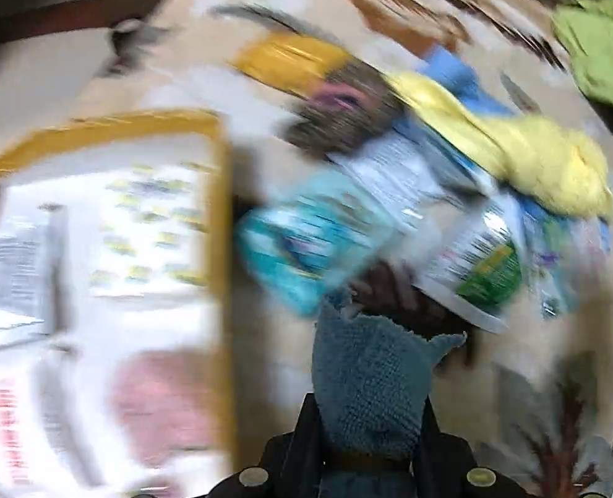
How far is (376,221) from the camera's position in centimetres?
19.8

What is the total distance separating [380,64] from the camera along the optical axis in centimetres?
28.0

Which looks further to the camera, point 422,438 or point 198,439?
point 198,439

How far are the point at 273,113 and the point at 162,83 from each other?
94mm

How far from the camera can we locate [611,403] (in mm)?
183

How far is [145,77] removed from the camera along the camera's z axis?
0.849 feet

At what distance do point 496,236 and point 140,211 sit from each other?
19.5 centimetres

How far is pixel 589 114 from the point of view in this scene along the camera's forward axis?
31.6cm

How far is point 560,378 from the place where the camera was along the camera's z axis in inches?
7.44

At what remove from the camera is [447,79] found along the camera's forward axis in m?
0.188

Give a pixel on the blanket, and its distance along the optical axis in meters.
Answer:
(552, 402), 0.182 meters

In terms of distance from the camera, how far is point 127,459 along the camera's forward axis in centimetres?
14.7

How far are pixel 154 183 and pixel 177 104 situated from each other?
91 mm

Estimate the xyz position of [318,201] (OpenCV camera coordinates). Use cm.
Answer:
(0.6, -2.4, 19.5)

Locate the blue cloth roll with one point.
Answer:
(366, 383)

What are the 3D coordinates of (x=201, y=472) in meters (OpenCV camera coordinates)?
(-0.052, 0.099, 0.149)

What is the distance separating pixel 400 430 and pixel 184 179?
0.157m

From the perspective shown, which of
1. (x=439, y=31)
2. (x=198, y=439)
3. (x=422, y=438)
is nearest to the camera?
(x=422, y=438)

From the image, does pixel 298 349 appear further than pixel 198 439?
Yes
